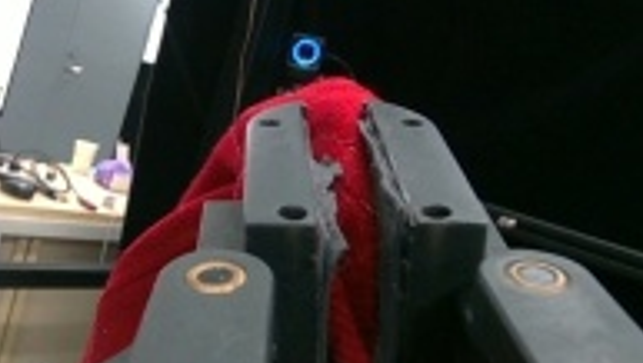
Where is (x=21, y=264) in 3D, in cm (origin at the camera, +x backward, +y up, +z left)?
(-125.6, -14.8, 53.5)

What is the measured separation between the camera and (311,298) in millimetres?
87

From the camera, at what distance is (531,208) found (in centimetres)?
120.3

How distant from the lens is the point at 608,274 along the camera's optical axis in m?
1.120

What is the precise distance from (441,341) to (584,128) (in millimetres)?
1136

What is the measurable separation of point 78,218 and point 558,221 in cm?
104.1

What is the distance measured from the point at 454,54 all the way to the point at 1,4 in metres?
1.132

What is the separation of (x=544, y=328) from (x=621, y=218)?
1.122m

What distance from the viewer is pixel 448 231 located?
0.284 ft

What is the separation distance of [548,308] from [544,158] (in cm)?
116.7

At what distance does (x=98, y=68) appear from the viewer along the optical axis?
525.2 cm

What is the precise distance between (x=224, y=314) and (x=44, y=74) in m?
5.297

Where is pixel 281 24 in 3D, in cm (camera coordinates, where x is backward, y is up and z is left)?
(-151.0, 33.3, 8.7)

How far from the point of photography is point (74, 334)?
1.712 m

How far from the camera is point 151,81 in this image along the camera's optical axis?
139.2 cm

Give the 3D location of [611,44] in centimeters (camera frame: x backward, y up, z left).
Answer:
(-113.2, 21.2, -44.1)

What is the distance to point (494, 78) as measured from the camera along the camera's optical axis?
125.6cm

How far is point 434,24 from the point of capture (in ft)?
4.378
